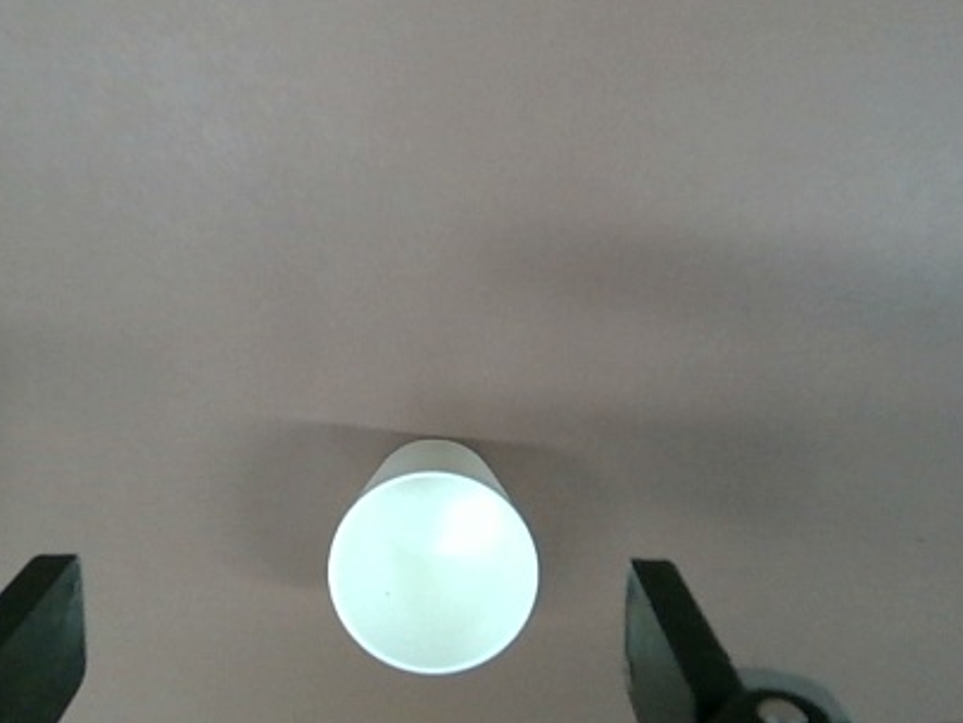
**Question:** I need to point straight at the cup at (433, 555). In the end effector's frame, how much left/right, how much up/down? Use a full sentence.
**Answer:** The alignment correction needed for the cup at (433, 555) in the end effector's frame is 1.8 cm right and 6.5 cm down.

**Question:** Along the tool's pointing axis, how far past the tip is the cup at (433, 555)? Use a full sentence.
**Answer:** Moving straight along its axis, the tool tip reaches the level of the cup at (433, 555) after 17.7 cm.

